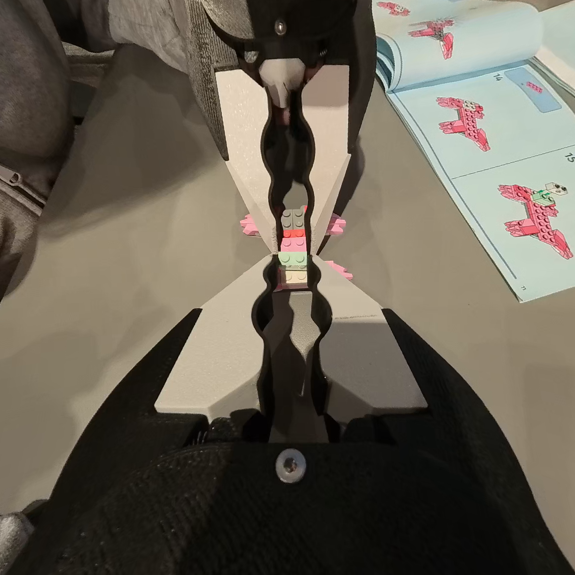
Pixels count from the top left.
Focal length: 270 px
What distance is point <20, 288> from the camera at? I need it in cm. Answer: 18.3 cm
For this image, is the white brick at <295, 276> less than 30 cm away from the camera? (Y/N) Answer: Y
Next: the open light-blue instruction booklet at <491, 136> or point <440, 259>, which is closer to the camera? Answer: point <440, 259>
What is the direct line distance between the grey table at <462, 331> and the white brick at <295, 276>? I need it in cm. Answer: 10.2 cm
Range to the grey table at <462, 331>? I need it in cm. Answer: 15.3 cm
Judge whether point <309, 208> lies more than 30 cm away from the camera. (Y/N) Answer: N
